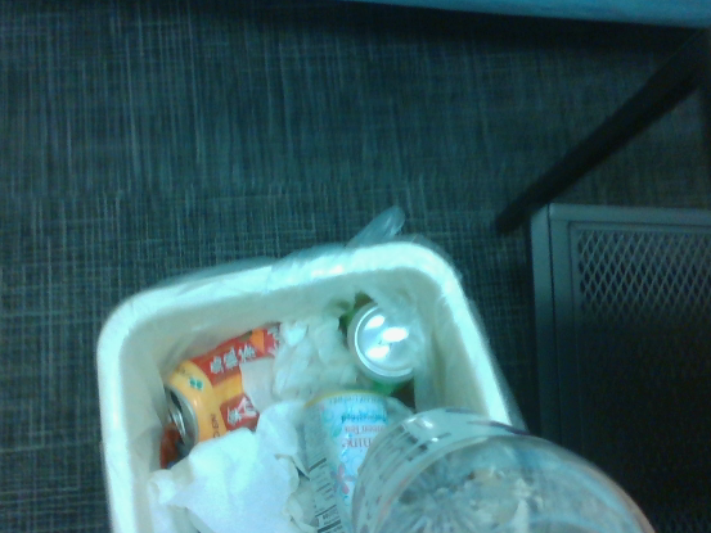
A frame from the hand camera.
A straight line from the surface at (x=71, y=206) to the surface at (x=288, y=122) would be 20.6 cm long.
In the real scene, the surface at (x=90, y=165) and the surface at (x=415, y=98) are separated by 30.3 cm, point to point.
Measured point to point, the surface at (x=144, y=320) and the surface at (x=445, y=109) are 37.4 cm apart.
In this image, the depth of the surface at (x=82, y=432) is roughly 64.4 cm.
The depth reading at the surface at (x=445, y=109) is 73.9 cm.
